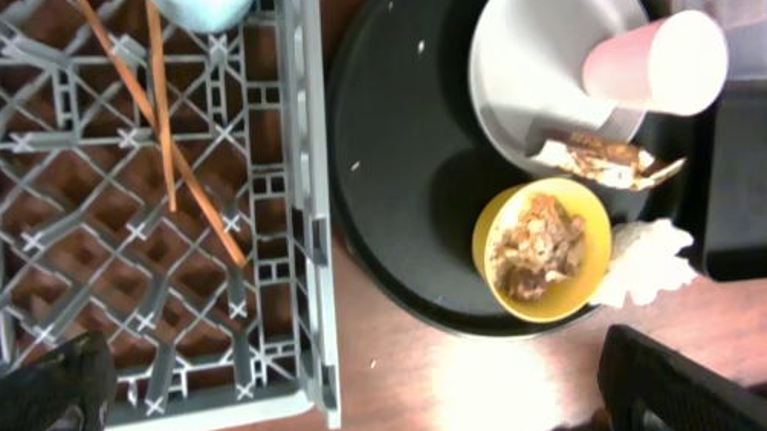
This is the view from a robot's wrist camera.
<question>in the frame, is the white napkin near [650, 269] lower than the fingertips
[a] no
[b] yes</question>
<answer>[a]</answer>
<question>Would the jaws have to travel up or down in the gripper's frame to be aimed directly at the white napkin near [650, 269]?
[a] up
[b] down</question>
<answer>[b]</answer>
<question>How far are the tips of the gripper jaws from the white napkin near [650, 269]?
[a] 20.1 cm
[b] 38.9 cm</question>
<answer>[b]</answer>
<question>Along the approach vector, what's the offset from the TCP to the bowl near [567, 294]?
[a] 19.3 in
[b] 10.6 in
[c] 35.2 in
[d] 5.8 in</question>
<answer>[b]</answer>
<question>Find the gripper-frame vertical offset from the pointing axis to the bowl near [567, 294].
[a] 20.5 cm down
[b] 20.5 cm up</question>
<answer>[a]</answer>
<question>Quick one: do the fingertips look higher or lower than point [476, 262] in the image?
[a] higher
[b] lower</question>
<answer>[b]</answer>
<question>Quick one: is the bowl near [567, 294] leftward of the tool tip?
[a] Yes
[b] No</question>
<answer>[b]</answer>
